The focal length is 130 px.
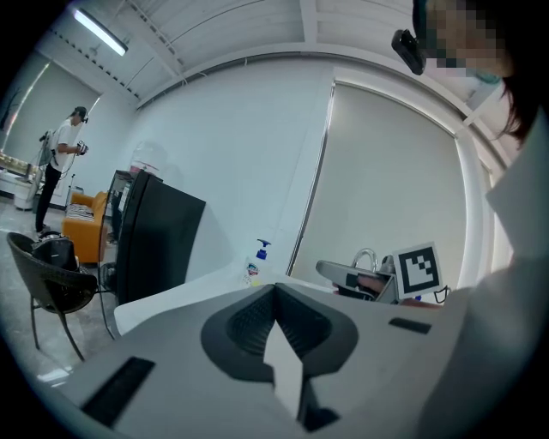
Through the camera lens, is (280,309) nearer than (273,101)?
Yes

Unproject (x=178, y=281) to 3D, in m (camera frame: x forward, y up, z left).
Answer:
(0.602, -0.355, 0.548)

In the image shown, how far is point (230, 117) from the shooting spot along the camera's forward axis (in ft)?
2.532

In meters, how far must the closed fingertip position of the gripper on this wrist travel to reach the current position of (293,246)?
0.473

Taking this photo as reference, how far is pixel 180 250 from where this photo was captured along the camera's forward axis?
0.584 meters

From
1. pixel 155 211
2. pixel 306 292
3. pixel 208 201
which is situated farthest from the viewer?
pixel 208 201

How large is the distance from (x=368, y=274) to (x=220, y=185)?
2.432ft

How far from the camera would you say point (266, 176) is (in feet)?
2.106

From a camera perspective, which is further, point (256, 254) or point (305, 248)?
point (305, 248)

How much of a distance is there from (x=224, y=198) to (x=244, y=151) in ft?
0.991

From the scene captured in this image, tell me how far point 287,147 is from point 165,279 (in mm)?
949

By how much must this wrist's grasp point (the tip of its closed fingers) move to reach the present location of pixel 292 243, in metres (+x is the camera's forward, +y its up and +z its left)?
(0.463, -0.055, -0.072)

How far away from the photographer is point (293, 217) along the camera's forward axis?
58.8cm

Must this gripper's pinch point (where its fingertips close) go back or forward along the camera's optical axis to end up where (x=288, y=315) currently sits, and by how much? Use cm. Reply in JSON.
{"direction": "back", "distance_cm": 2.8}

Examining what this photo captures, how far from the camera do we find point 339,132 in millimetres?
788

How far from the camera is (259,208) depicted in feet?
2.047

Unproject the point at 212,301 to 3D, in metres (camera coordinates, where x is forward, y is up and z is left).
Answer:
(0.068, -0.051, 0.039)

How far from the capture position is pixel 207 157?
744 mm

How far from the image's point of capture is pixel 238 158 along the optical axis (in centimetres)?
69.3

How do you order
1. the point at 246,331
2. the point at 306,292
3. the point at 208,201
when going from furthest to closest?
the point at 208,201 → the point at 306,292 → the point at 246,331

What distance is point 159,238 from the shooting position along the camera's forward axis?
17.79 inches

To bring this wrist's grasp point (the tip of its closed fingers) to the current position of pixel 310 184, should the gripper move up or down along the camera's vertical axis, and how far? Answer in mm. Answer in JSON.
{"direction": "up", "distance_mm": 223}

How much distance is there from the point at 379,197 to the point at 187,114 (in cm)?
177.8

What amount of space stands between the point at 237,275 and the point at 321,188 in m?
0.664

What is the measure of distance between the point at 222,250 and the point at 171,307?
435 mm

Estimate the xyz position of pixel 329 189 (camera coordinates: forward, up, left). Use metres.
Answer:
(0.746, 0.190, -0.340)

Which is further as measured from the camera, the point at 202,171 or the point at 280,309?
the point at 202,171
